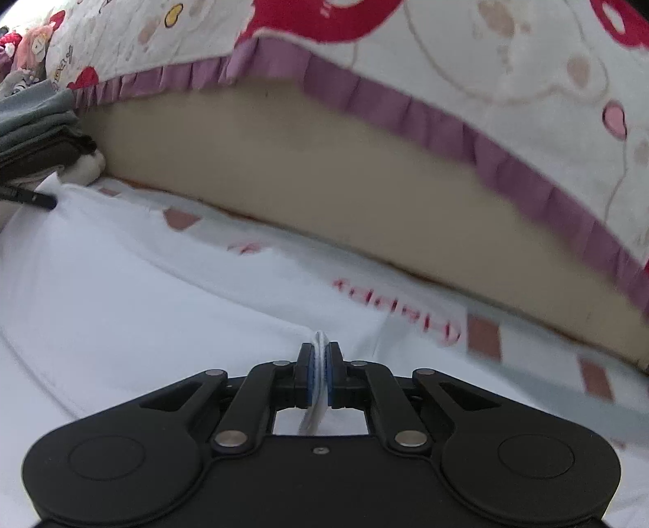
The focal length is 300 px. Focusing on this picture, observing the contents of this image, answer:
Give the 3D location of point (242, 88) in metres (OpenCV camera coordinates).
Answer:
(-0.103, -0.223, 0.333)

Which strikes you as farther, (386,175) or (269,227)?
(269,227)

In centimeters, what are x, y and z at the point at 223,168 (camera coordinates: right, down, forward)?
(-14.1, -13.6, 40.0)

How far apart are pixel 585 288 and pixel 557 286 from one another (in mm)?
47

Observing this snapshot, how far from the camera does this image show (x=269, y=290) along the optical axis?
279mm

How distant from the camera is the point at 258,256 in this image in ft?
1.07

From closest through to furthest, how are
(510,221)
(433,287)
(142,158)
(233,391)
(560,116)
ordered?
(233,391), (560,116), (510,221), (433,287), (142,158)

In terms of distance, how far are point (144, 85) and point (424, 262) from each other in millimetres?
496

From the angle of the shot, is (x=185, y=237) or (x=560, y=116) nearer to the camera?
(x=560, y=116)

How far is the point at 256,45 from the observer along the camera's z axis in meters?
0.24

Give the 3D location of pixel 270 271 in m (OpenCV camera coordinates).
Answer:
(-0.054, 0.008, 0.305)

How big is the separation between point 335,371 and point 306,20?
0.32 meters

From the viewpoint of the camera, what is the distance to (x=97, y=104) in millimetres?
420

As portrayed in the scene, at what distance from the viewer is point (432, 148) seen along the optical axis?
28.6 centimetres

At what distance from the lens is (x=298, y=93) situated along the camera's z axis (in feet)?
1.02

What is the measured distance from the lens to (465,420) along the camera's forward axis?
59 millimetres

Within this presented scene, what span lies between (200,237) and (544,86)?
1.399 feet

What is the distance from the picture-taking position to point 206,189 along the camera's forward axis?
0.43 meters

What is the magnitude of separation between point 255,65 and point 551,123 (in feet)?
0.98

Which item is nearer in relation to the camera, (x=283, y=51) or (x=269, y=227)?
(x=283, y=51)

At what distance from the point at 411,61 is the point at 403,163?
11.3cm

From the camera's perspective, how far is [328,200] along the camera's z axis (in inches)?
14.43

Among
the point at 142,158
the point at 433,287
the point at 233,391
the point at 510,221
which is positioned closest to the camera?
the point at 233,391
